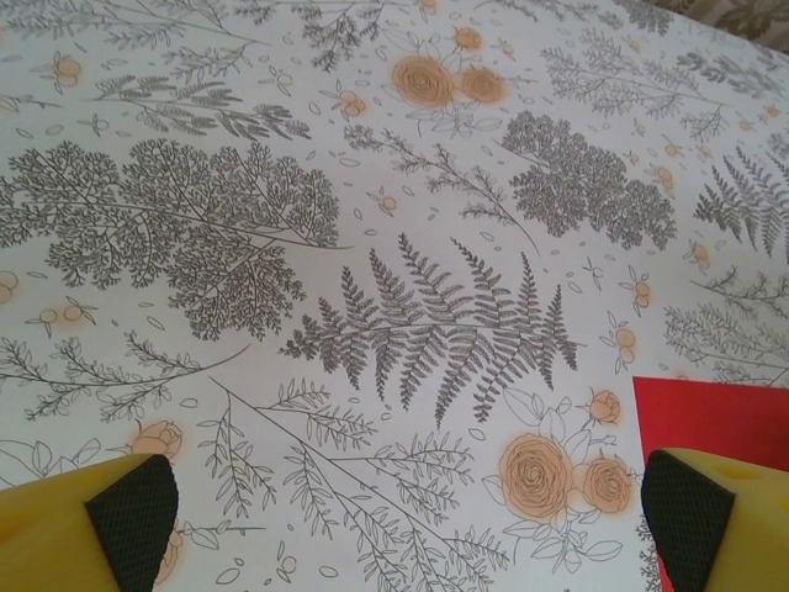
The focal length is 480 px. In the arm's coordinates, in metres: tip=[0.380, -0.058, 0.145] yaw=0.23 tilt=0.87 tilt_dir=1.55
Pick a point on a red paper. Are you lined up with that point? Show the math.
Red paper: pixel (737, 422)
Where the gripper would land if lowered straight down: (322, 483)
Gap right in the picture ≈ 0.241 m
Gap up in the picture ≈ 0.031 m
Picture right, in the arm's axes = (cos(yaw), sin(yaw)) = (cos(0.23), sin(0.23)) = (0.974, 0.228)
Picture up, in the arm's axes = (-sin(yaw), cos(yaw)) = (-0.228, 0.974)
Move = gap right * picture right + gap up * picture up = 0.241 * (0.974, 0.228) + 0.031 * (-0.228, 0.974) = (0.228, 0.085) m
Goal = tip + move = (0.380, -0.058) + (0.228, 0.085) = (0.608, 0.027) m
Distance to move = sqrt(0.228^2 + 0.085^2) = 0.243 m
Lined up (within 0.02 m)? 0.243 >= 0.02, so no
